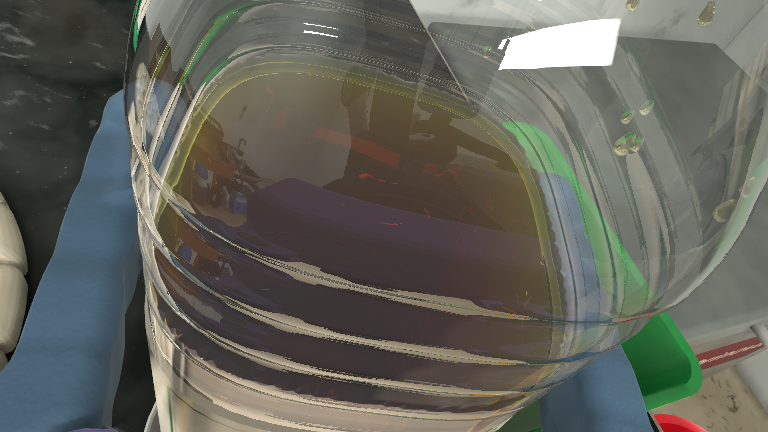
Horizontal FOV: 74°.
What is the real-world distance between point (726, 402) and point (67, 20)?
190.1 cm

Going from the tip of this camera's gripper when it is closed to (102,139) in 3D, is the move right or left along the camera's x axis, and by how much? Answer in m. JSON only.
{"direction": "left", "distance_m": 0.048}

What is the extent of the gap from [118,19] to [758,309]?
83.4cm

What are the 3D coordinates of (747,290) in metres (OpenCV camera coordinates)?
(0.489, 0.100, 0.686)

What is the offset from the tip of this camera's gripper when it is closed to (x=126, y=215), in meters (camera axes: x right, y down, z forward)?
(-0.036, 0.010, -0.048)

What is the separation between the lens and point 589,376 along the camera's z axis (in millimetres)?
88

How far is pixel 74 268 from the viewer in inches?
2.95

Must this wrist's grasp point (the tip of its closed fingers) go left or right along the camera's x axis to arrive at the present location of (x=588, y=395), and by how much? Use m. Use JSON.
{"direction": "right", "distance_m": 0.042}

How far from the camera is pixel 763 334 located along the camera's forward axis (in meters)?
0.688

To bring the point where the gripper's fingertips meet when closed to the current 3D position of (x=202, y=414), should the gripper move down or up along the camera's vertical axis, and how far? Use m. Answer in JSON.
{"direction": "down", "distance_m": 0.042}

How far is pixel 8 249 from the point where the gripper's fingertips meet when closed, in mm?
286

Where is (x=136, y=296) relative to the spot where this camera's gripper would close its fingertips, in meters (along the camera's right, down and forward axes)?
(-0.158, 0.064, 0.206)

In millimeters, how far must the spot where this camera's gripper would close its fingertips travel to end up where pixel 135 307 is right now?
265

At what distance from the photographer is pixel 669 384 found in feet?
1.142

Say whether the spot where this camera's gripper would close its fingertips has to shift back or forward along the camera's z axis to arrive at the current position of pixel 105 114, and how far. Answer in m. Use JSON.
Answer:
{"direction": "back", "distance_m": 0.028}

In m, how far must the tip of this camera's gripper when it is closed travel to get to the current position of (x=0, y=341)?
0.270

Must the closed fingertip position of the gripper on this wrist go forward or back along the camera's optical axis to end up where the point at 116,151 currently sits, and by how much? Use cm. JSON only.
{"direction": "back", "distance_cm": 3.6}

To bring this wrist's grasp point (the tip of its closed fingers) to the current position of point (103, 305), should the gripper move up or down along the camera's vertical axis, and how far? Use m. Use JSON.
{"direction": "down", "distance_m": 0.023}

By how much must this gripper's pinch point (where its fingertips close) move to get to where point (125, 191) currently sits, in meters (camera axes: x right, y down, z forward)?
(-0.038, 0.006, -0.046)

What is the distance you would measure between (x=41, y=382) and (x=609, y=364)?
0.283 feet
